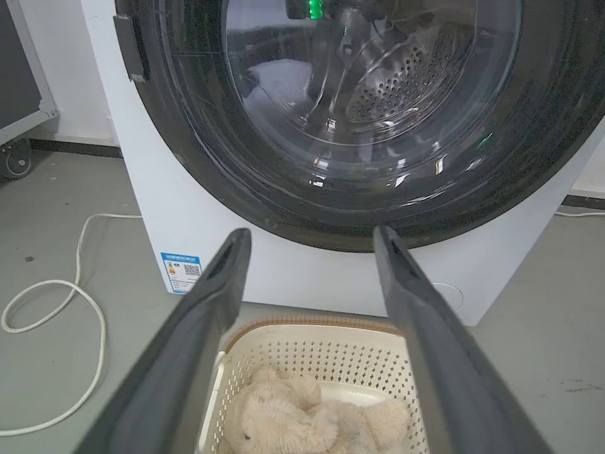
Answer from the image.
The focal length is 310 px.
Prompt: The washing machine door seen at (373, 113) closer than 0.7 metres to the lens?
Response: Yes.

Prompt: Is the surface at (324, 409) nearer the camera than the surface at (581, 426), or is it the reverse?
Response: surface at (324, 409)

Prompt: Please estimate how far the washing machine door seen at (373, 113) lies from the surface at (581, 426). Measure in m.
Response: 0.621

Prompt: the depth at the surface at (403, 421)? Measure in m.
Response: 0.428

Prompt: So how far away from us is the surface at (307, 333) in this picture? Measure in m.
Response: 0.455

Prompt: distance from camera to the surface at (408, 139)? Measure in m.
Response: 0.401

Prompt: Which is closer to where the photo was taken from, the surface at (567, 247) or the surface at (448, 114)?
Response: surface at (448, 114)

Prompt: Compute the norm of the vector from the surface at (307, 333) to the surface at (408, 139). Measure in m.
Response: 0.307

